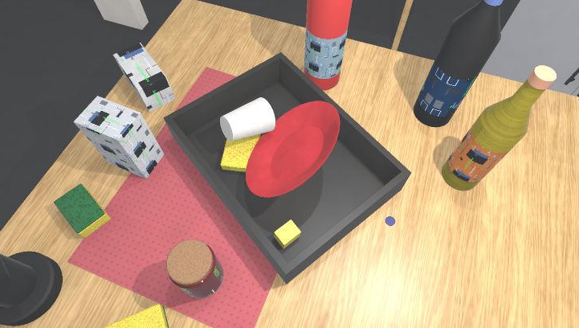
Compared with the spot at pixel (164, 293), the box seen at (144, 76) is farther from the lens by 15 centimetres.
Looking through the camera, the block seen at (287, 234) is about 67 centimetres away.
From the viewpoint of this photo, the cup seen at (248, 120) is 70 centimetres away.
